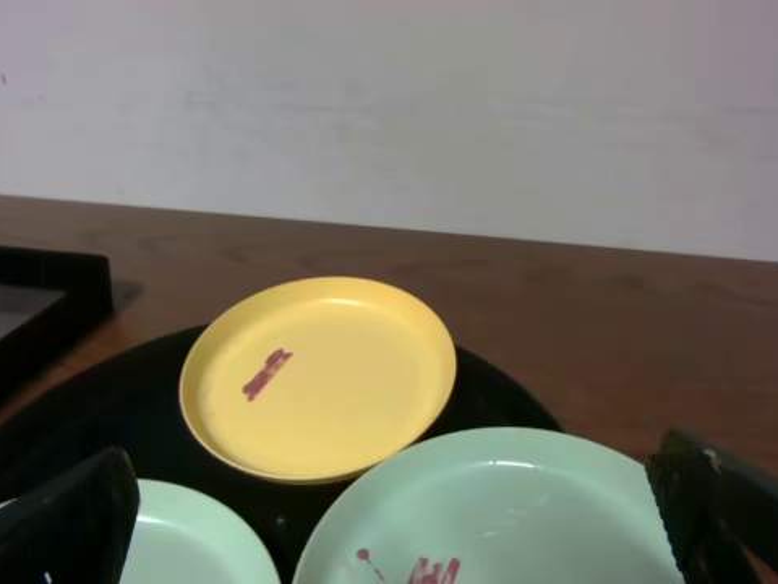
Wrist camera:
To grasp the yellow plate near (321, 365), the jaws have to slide left.
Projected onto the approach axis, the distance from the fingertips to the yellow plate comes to 247 mm.
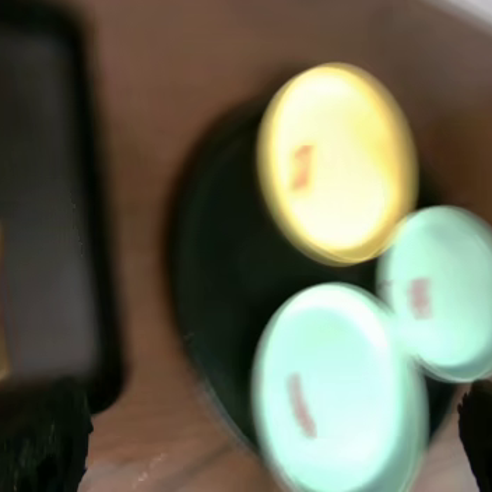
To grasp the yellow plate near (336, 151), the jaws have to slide right.
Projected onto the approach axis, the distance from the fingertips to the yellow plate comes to 374 mm.
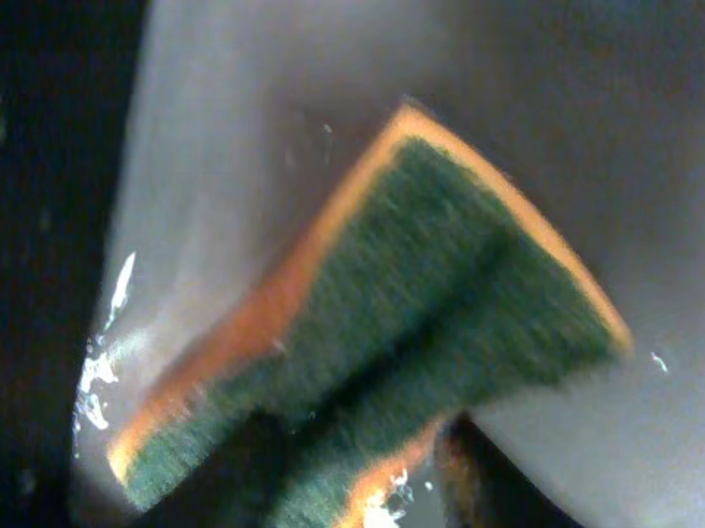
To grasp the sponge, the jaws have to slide right.
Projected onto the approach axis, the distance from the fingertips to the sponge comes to 17 mm.
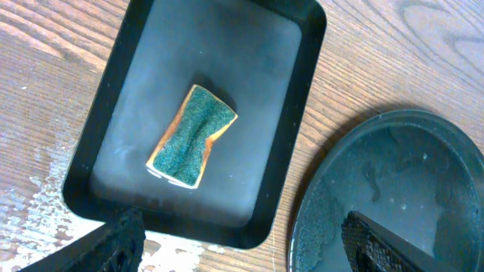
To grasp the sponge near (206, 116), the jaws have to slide left.
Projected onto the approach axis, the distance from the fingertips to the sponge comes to 151 mm.
